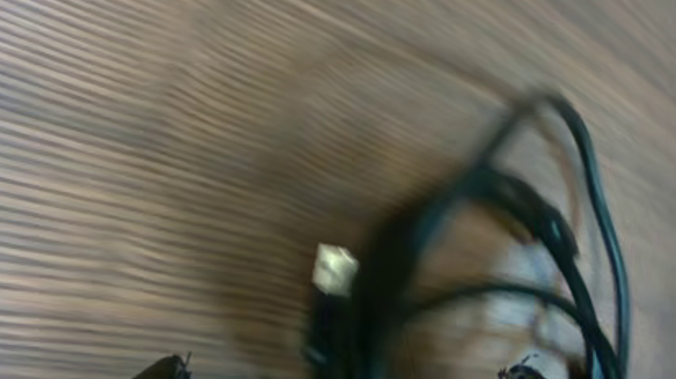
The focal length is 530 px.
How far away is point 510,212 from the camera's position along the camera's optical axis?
202mm

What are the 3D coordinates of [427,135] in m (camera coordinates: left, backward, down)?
(-0.030, -0.177, -0.018)

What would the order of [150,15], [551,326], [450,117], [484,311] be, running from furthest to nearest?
[551,326]
[484,311]
[450,117]
[150,15]

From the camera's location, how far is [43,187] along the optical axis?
12.3 centimetres

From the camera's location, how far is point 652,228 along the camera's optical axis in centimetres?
25.5

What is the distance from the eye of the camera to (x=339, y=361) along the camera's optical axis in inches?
6.71

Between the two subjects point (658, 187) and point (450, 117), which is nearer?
point (450, 117)

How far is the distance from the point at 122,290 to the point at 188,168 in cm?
3.5

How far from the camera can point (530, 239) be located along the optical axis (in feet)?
0.688

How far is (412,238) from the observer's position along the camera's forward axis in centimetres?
17.9

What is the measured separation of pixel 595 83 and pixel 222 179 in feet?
0.533

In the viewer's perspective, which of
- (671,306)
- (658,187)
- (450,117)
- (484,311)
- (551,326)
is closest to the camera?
(450,117)

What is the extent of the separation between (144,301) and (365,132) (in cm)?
8.0

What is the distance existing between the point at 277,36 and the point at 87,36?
0.048 meters

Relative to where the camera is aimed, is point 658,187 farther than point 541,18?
Yes

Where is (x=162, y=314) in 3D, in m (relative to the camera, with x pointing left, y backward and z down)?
(0.046, -0.140, 0.033)

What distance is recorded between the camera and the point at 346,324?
170 millimetres

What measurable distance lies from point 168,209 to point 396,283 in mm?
80

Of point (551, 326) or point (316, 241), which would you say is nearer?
point (316, 241)

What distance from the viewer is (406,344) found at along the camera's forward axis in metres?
0.184

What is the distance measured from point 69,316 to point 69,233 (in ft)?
0.068

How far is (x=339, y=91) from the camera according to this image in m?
0.158

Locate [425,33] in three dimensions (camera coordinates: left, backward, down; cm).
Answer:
(-2.9, -17.1, -5.1)
